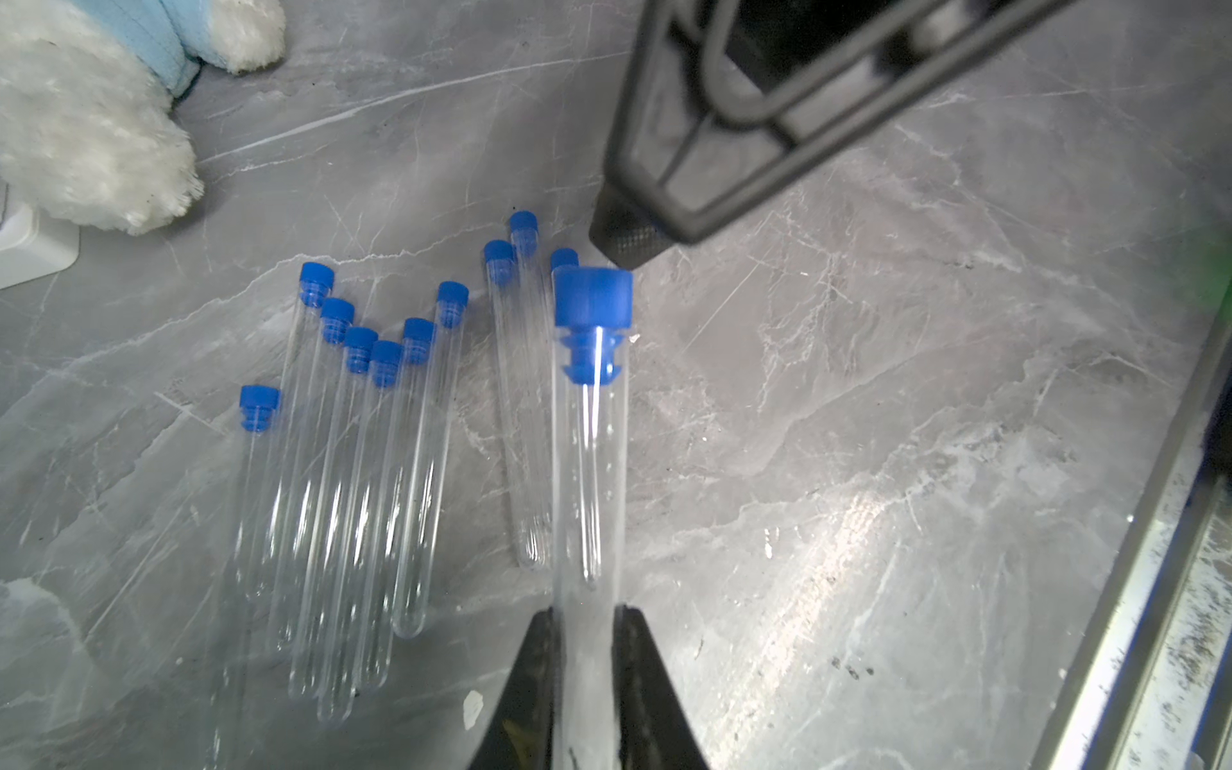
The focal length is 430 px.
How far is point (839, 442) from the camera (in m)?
0.210
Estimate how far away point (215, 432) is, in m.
0.220
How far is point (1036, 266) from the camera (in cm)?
23.3
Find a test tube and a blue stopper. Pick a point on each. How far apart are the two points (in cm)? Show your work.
Test tube: pixel (417, 552), depth ≈ 20.1 cm
Blue stopper: pixel (451, 295), depth ≈ 23.2 cm
Gap across the image ≈ 11.8 cm
Depth gap = 23.2 - 20.1 = 3.1 cm
Straight-line distance = sqrt(gap across the image^2 + depth gap^2) = sqrt(11.8^2 + 3.1^2) = 12.2 cm
